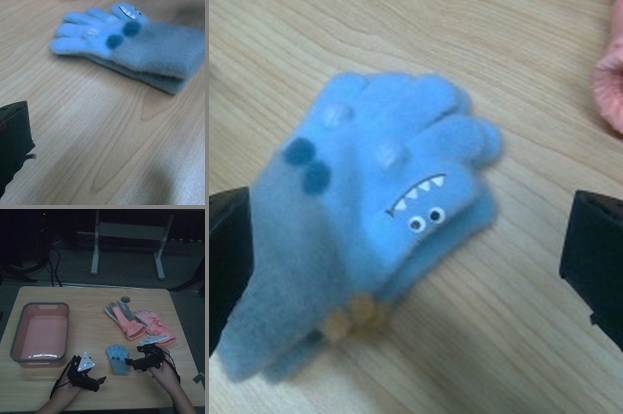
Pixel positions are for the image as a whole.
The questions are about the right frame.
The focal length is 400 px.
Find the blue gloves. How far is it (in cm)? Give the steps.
Pixel: (365, 213)
Endpoints: (279, 153), (399, 297)
Size in the image = sqrt((399 - 279)^2 + (297 - 153)^2) = 187 px
True size ≈ 7.2 cm
Distance from the camera = focal length * true size / size in the image = 400 * 7.2 / 187 = 15.4 cm
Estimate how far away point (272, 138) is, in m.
0.19
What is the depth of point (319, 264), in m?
0.14
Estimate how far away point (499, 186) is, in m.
0.16
